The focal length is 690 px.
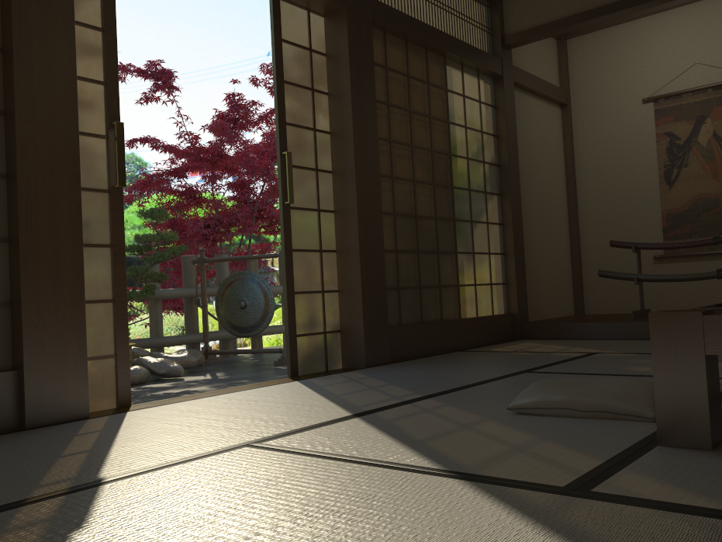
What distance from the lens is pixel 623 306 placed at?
6.62 meters

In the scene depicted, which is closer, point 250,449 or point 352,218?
point 250,449

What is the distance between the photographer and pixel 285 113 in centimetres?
406

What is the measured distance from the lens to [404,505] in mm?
1423

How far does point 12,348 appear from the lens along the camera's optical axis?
264cm

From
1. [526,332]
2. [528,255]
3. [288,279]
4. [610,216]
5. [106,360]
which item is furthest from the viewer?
[610,216]

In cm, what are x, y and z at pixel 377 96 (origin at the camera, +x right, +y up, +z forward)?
(11, 116, 458)

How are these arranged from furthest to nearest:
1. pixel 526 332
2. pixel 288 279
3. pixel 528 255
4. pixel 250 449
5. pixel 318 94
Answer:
1. pixel 528 255
2. pixel 526 332
3. pixel 318 94
4. pixel 288 279
5. pixel 250 449

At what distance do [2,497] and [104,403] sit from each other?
4.74 feet

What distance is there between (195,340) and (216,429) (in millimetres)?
4223

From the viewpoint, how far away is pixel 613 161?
263 inches

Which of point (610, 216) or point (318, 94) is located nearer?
point (318, 94)

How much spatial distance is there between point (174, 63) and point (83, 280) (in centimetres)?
841

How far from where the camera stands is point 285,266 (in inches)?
156

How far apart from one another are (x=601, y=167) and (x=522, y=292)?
5.88 feet

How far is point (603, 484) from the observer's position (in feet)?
4.93

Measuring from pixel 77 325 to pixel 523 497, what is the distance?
2.00 meters

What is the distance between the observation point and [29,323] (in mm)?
2606

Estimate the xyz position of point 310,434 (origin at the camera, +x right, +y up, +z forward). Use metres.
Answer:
(-0.16, -0.52, 2.20)

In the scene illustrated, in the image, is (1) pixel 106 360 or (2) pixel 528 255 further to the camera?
(2) pixel 528 255

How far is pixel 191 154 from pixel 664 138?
16.3 feet

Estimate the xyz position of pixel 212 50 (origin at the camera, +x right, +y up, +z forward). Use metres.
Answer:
(-2.33, 3.43, 10.68)

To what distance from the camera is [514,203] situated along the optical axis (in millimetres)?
5827
